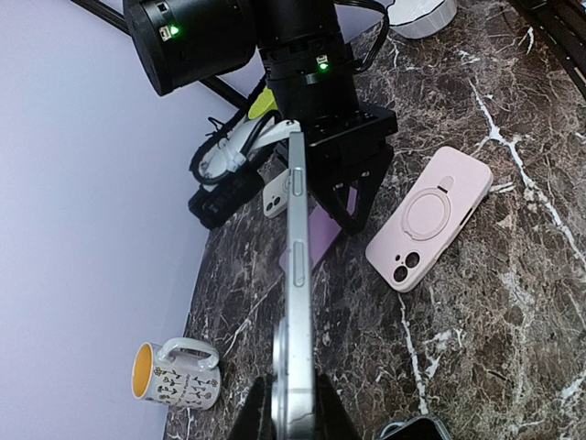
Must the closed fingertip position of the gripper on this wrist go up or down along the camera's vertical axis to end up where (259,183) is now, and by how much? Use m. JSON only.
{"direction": "up", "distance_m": 0.079}

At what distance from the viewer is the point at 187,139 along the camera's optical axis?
2.511 ft

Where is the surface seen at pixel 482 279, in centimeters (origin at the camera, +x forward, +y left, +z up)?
(23.3, -17.1, -5.0)

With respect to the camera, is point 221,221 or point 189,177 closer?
point 221,221

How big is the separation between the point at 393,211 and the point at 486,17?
1.113 feet

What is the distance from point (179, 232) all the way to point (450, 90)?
0.60 meters

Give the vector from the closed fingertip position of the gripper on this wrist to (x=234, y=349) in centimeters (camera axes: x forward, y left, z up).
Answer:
(35.3, 7.9, -14.1)

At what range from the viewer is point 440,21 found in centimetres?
38.2

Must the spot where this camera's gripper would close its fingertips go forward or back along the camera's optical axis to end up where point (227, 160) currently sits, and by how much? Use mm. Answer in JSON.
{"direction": "forward", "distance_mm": 108}

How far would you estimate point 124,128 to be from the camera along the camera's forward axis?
2.128ft

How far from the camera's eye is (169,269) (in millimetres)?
646

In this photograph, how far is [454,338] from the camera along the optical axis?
9.02 inches

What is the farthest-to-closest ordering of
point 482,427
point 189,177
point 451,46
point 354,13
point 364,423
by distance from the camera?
point 189,177 > point 354,13 > point 451,46 > point 364,423 > point 482,427

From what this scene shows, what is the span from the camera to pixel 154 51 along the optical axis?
12.7 cm

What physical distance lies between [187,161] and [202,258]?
0.835ft

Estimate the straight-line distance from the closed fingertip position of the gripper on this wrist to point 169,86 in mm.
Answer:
147

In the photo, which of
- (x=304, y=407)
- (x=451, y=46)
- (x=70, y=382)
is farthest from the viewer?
(x=70, y=382)

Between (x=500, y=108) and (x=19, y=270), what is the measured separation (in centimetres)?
77.2

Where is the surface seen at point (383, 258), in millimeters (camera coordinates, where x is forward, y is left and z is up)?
(311, -100, -39)

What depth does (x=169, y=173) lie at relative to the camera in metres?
0.71

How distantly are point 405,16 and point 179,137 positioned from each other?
58.6 centimetres

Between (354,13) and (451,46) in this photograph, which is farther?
(354,13)

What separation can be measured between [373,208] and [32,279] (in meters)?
0.59

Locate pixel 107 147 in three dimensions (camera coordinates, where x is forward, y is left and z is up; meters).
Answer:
(0.610, 0.396, 0.163)

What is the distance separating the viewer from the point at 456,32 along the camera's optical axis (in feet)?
1.22

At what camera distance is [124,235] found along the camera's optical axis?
59.5cm

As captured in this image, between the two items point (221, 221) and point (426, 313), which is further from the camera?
point (426, 313)
